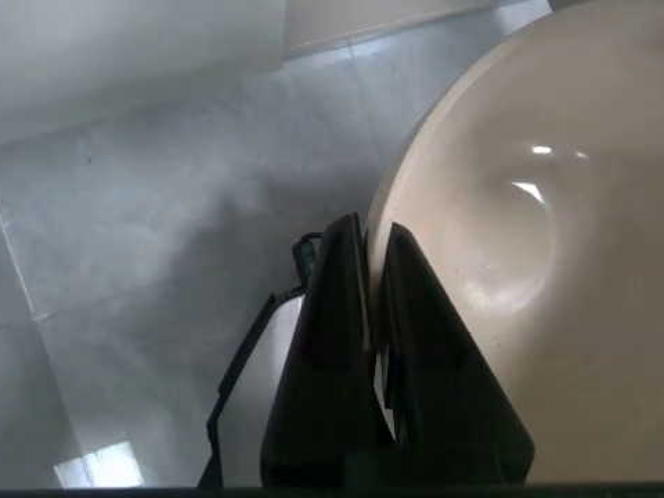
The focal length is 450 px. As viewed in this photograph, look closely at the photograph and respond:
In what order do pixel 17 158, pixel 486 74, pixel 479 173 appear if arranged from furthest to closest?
pixel 17 158 > pixel 479 173 > pixel 486 74

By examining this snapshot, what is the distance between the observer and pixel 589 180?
15.5cm

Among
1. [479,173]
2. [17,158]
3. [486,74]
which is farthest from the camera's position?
[17,158]

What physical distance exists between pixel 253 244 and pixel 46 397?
0.361 metres

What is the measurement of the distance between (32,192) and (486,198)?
2.231 ft

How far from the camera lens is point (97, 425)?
0.670m

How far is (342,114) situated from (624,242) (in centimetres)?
57.5

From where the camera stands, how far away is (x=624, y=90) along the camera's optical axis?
0.437 feet

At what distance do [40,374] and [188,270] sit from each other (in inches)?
9.74

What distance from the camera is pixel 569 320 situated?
0.530 ft

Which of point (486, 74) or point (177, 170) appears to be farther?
point (177, 170)

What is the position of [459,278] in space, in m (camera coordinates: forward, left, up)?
(0.158, -0.045, -0.010)

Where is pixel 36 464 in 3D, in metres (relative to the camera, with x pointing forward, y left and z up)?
(0.564, 0.377, -0.274)

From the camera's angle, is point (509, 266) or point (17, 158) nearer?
point (509, 266)

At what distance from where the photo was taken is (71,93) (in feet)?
1.482

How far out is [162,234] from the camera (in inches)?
26.09

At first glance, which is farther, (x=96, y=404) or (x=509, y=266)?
(x=96, y=404)

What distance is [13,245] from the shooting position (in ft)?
2.083

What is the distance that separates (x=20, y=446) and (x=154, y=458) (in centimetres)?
19.7

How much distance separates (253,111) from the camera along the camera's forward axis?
2.201 ft

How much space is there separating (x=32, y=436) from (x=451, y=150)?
66.1 cm

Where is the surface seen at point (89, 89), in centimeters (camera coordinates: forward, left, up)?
(45.7, 24.8, 16.3)

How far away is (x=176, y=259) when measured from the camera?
0.668 m
